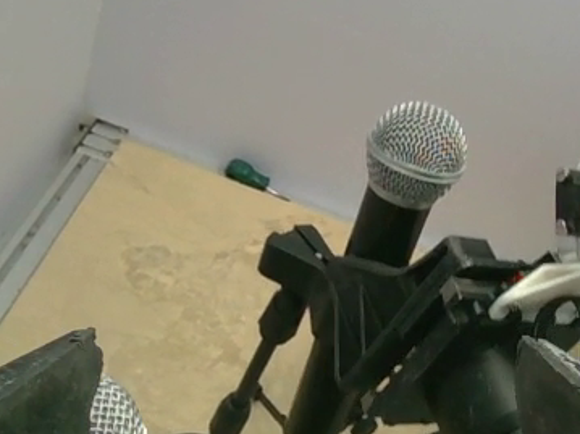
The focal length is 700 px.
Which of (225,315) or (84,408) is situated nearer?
(84,408)

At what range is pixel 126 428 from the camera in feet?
0.682

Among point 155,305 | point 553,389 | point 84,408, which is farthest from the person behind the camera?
point 155,305

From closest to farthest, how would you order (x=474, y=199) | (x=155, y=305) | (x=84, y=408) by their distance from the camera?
(x=84, y=408), (x=155, y=305), (x=474, y=199)

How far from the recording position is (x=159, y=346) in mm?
704

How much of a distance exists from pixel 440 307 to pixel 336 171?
67.5cm

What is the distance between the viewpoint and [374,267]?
0.333 meters

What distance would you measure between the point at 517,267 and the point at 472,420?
6.4 cm

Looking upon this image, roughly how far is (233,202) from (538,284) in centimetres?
66.8

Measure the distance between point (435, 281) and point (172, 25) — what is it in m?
0.665

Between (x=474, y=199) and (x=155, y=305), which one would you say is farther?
(x=474, y=199)

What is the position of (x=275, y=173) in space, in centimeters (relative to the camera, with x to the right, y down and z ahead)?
(-1.8, -6.0, 96.3)

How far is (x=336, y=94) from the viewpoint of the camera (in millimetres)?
872

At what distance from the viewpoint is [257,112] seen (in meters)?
0.908

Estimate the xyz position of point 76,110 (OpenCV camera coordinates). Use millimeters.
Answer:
(-272, -137, 920)

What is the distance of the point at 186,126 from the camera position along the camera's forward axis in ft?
3.089

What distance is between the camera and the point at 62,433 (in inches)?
4.90

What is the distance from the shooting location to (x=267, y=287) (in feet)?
2.657

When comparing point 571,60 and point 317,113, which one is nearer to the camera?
point 571,60

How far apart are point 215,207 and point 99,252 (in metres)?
0.169

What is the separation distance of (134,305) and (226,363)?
0.113 metres

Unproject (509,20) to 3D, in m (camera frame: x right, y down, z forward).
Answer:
(0.250, -0.224, 0.774)

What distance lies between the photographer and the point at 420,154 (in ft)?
1.083
